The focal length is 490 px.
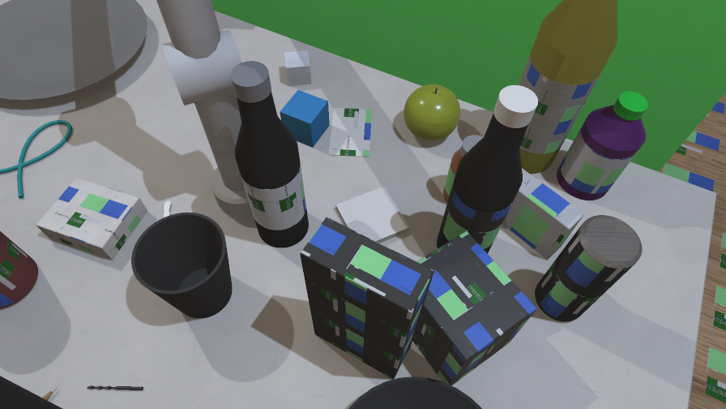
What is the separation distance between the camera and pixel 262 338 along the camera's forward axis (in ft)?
1.647

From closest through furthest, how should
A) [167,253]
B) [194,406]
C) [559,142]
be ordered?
[194,406] → [167,253] → [559,142]

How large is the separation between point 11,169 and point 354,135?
435 mm

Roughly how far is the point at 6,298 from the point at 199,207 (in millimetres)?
213

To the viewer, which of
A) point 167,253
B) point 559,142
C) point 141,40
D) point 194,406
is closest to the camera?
point 194,406

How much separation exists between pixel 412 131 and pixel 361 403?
1.117 feet

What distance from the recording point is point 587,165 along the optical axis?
564 millimetres

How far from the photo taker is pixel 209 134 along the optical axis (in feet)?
1.595

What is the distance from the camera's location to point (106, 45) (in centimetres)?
74.8

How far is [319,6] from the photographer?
1.032m

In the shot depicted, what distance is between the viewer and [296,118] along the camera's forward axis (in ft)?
2.015

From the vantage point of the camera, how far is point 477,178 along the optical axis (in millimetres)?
432

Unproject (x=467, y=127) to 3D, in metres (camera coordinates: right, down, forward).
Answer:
(0.145, -0.106, 0.672)

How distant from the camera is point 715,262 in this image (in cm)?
124.7

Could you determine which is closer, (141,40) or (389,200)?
(389,200)

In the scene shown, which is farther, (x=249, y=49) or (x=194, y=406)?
(x=249, y=49)

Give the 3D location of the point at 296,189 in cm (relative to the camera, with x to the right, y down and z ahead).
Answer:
(-6.7, -1.5, 49.0)

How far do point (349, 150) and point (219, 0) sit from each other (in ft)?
2.433

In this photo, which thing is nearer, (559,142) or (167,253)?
(167,253)

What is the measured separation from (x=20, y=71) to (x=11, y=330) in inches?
16.19

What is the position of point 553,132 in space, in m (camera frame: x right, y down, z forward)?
(0.221, -0.083, 0.564)

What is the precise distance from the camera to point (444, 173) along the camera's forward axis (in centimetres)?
62.7

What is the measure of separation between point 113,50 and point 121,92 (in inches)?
3.60
